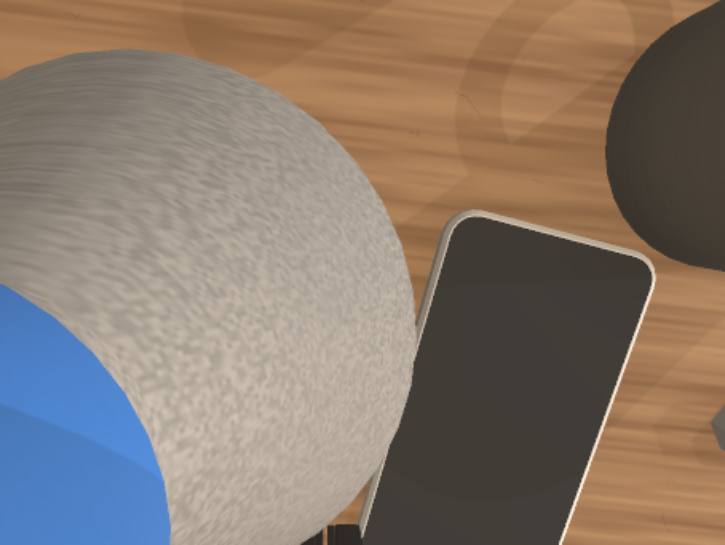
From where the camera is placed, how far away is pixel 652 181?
178 mm

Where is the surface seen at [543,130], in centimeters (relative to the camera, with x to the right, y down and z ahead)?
(5.9, -4.6, 20.1)

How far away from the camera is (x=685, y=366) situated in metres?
0.21

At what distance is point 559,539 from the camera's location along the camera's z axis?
21.0 centimetres

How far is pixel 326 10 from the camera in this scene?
0.19 m

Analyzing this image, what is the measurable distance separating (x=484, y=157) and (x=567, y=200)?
0.03m

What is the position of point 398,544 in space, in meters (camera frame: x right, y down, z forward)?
(0.013, 0.097, 0.207)

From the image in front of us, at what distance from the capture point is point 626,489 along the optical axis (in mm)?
218

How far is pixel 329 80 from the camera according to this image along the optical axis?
19.5 centimetres

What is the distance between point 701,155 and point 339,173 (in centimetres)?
12.2

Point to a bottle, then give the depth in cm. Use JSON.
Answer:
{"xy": [21, 432], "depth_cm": 2.1}

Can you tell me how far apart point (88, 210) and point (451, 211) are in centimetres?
16.8

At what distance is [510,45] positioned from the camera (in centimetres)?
19.7

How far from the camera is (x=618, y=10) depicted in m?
0.20

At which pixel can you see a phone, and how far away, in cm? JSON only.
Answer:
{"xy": [499, 421], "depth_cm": 20.4}
